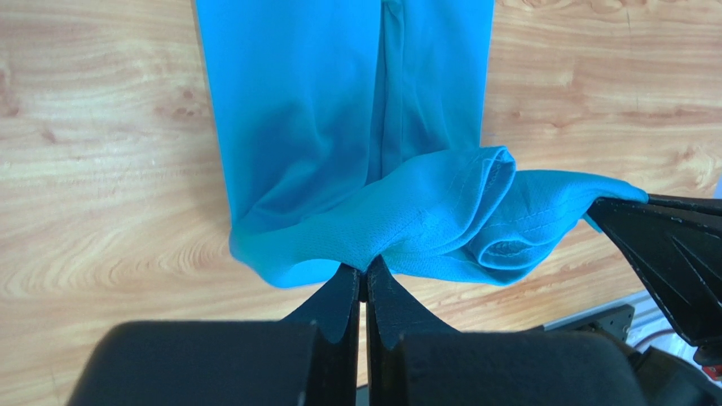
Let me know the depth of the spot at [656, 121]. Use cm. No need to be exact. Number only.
43
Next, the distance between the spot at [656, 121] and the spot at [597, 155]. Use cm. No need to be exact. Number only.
10
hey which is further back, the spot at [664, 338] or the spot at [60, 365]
spot at [664, 338]
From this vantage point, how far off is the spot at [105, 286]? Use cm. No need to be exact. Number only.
24
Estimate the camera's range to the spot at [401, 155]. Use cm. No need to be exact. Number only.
29
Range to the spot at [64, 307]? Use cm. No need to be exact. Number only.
24
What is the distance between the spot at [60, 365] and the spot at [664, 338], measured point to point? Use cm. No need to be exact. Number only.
78
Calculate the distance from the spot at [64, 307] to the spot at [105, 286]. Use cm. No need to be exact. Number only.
3
